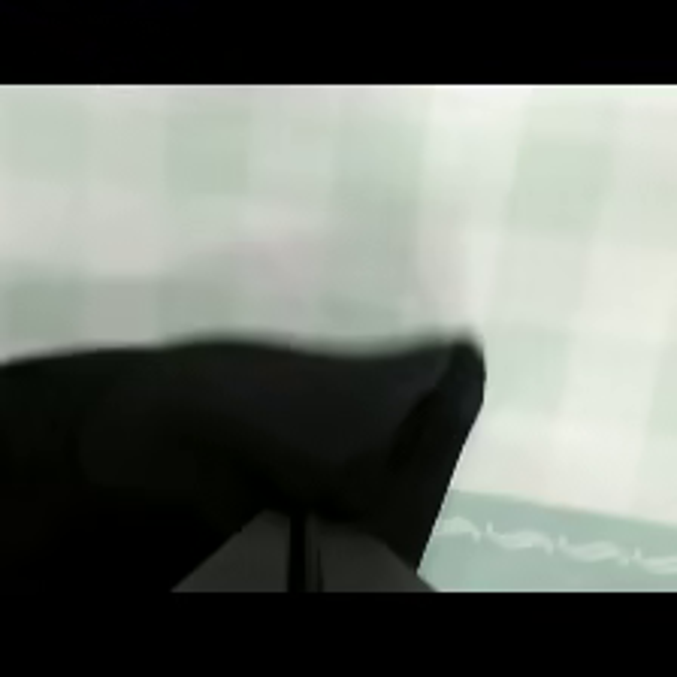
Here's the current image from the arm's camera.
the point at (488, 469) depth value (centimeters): 33.6
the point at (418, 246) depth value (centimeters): 31.6
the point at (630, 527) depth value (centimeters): 33.3
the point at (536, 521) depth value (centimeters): 34.0
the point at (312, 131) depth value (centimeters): 31.0
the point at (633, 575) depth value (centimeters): 33.8
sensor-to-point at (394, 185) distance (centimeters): 31.1
